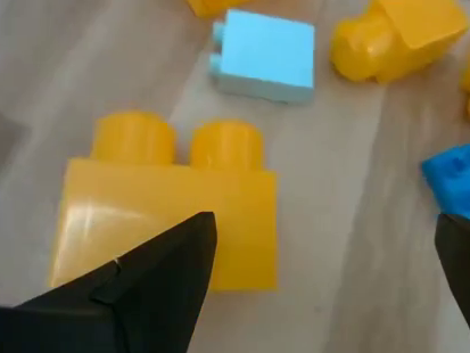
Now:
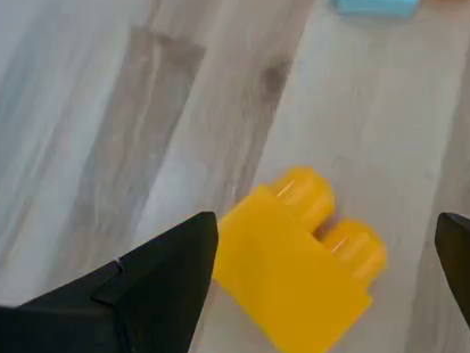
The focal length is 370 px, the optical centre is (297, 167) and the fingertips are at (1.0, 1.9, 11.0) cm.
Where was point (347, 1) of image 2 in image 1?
[227, 83]
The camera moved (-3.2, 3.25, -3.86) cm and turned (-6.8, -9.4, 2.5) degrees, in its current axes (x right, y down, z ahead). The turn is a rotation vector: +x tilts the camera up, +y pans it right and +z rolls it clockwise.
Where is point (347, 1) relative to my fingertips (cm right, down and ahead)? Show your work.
Match in image 1: (227, 83)
Lens distortion: small
Corrected for the turn = (227, 83) rotated by (6.8, 9.4, -2.5) degrees = (283, 39)
Disparity in x = 283 - 347 = -64 px
Pixels from centre = 283 - 297 = -14 px
Depth = (focal length × move right - pixels from centre × move ahead) / disparity = (370 × (-3.2) - (-14) × (-3.86)) / (-64) = (-1184 - 54.04) / (-64) = -1238.04 / (-64) = 19.3 cm
Right of the camera = (x - centre x) × depth / focal length = (347 - 297) × 19.3 / 370 = 2.6 cm
Down from the camera = (y - centre y) × depth / focal length = (1 - 167) × 19.3 / 370 = -8.7 cm
From the fingertips = (right, down, depth) - fingertips = (2.6, -8.7, 19.3) - (1.0, 1.9, 11.0) = (1.6, -10.6, 8.3) cm
Between the fingers? no
